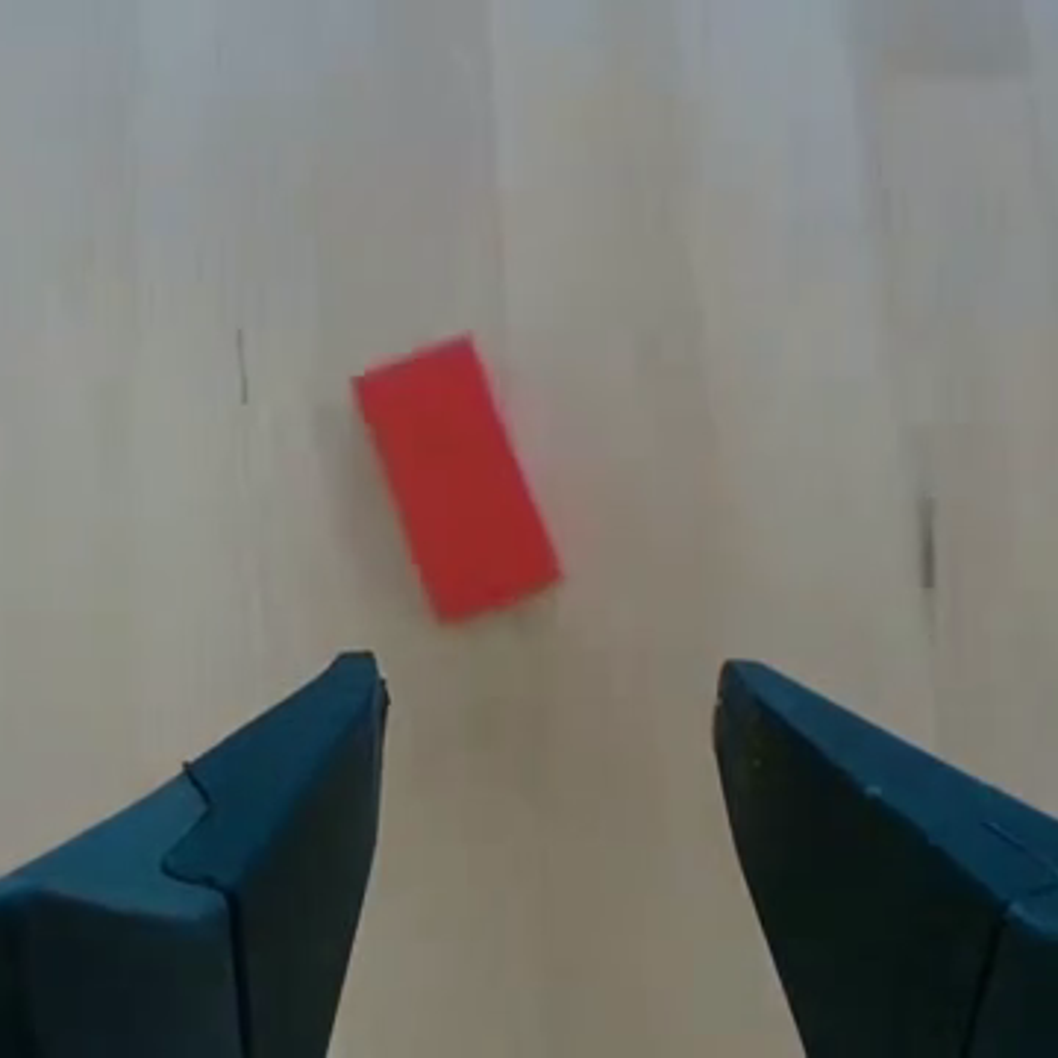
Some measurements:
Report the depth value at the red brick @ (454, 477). 0.225 meters
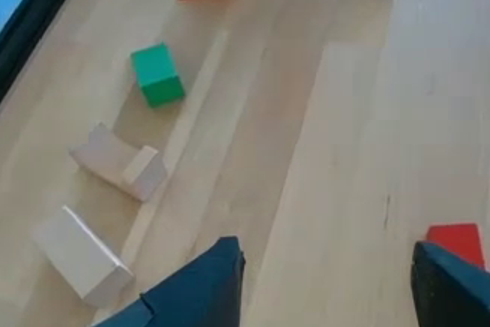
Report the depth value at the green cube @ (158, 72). 0.378 meters
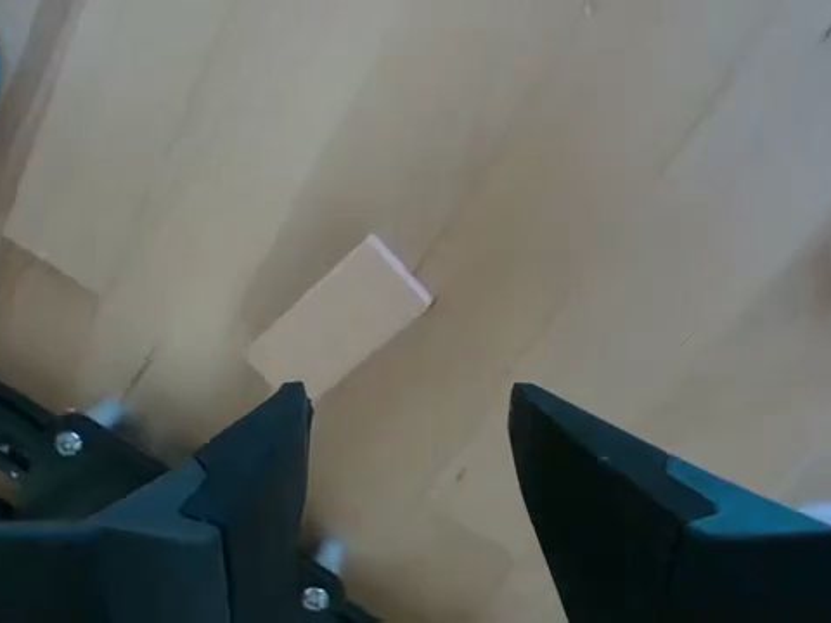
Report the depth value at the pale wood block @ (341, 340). 0.197 meters
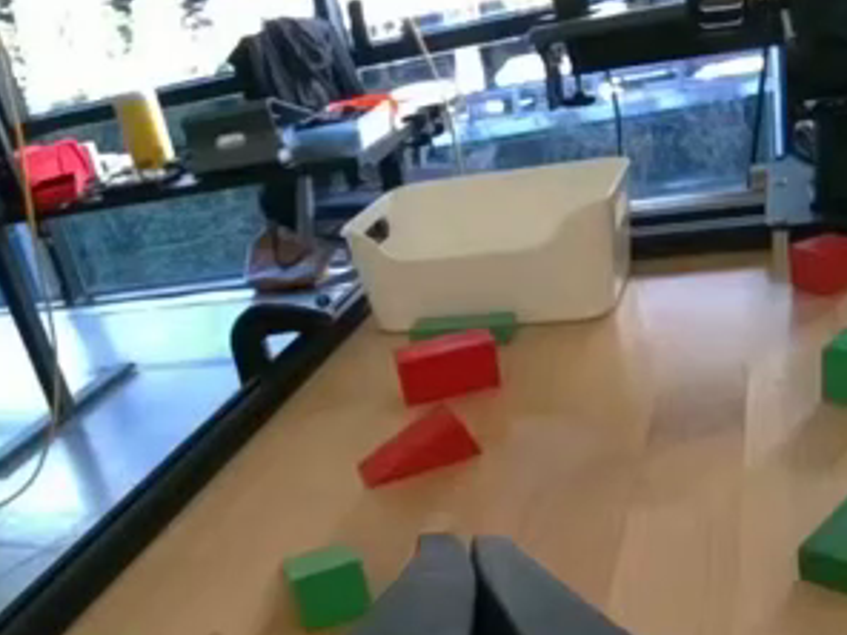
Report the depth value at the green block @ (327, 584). 0.391 meters
